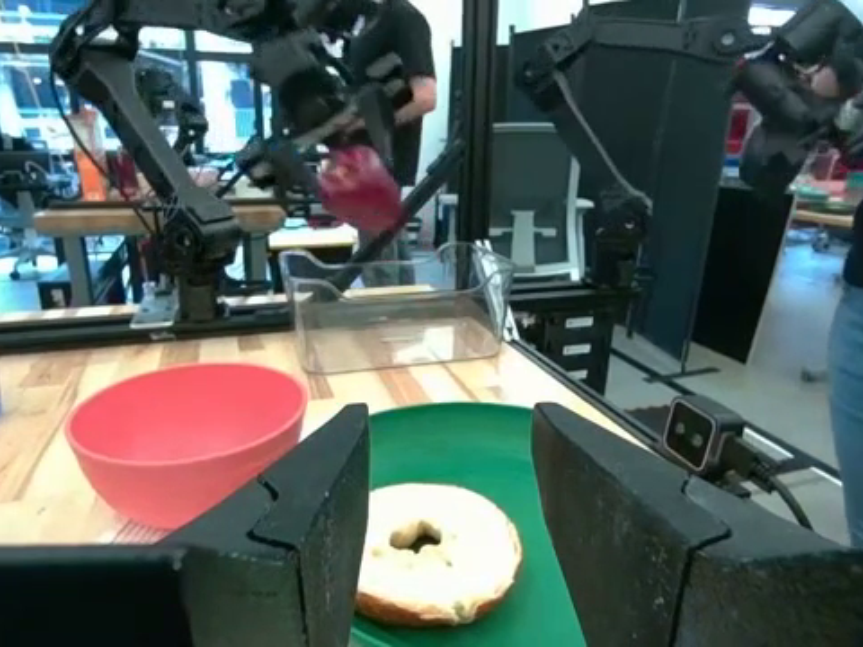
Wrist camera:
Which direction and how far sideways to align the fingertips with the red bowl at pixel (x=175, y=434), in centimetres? left: 17.8 centimetres
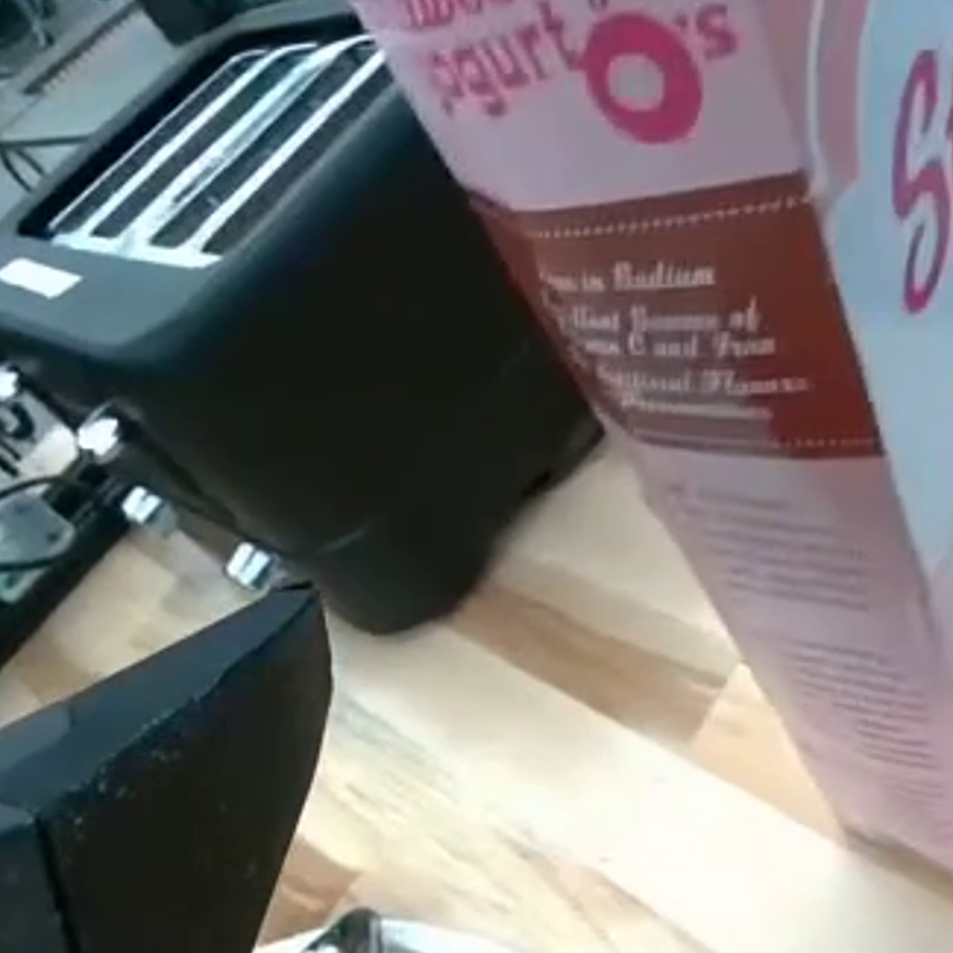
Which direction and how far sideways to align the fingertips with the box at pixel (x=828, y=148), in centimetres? right: 1.4 centimetres
